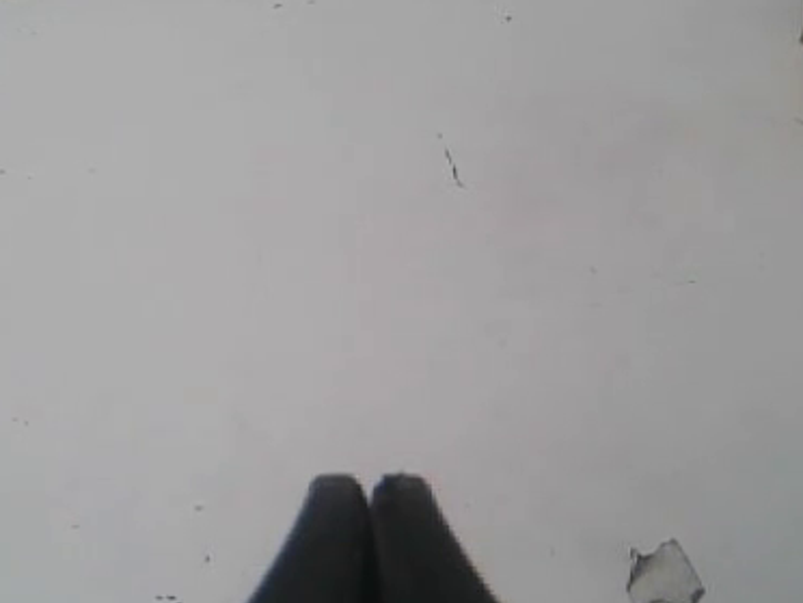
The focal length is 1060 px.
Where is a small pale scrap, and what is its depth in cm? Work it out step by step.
Pixel: (665, 578)
Opposite edges: (626, 587), (693, 570)
Span in pixels = √((693 - 626)² + (587 - 570)²) = 69 px
True span ≈ 1.9 cm
Distance from the camera = focal length × true span / span in pixels = 1060 × 1.9 / 69 = 29.2 cm
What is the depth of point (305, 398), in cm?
36.1
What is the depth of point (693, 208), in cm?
41.6
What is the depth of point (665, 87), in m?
0.49
